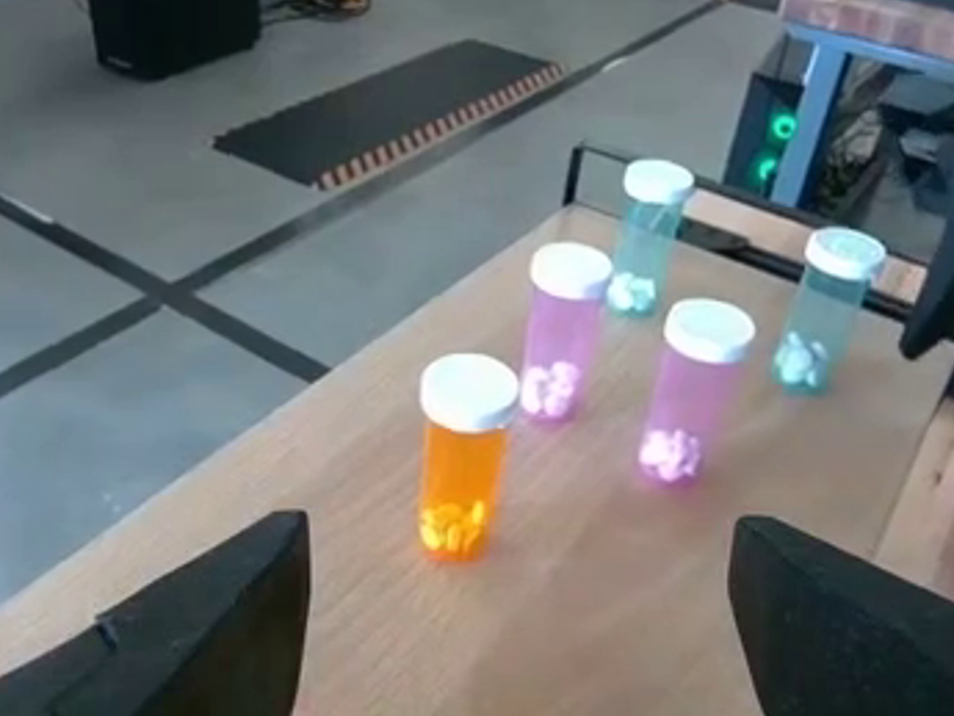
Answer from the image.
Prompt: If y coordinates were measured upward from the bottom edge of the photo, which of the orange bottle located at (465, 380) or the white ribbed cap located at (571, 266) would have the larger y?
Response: the white ribbed cap

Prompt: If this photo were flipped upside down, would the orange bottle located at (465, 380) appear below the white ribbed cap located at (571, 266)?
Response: no

